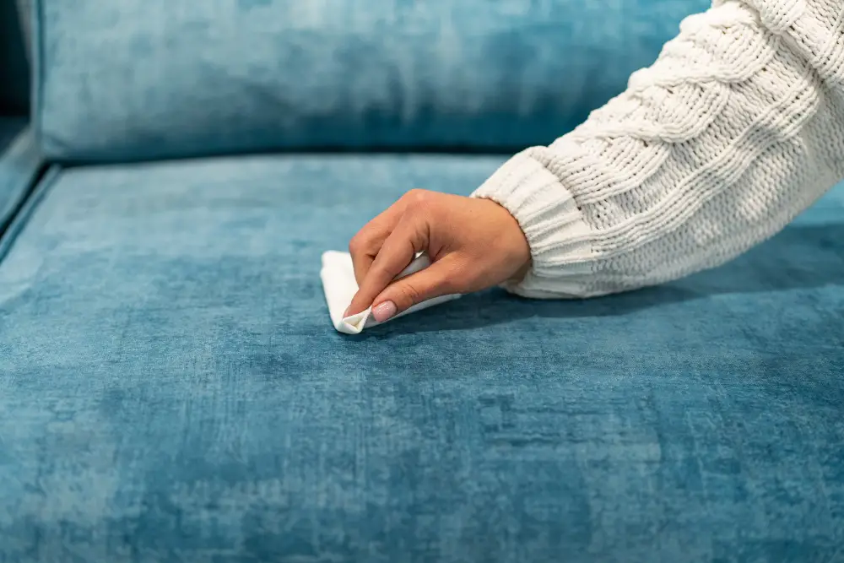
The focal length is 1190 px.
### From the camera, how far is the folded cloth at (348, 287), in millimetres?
776 mm

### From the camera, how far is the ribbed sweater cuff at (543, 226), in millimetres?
756 mm

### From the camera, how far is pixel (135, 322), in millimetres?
753 mm

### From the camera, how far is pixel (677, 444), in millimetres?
668 mm

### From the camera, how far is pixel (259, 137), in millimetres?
1007 mm

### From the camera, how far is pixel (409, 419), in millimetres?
673 mm

